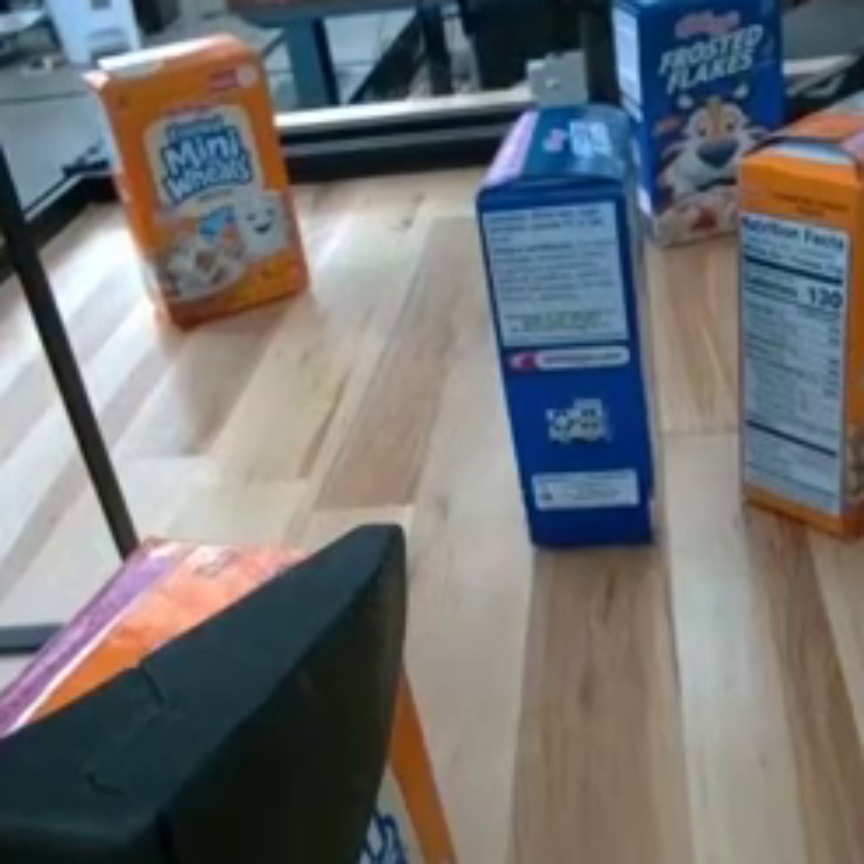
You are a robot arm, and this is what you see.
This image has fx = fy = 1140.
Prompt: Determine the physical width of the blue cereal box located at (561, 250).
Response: 4.2 centimetres

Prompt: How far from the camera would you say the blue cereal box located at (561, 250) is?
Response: 31.9 centimetres

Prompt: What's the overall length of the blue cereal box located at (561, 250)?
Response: 13.7 centimetres

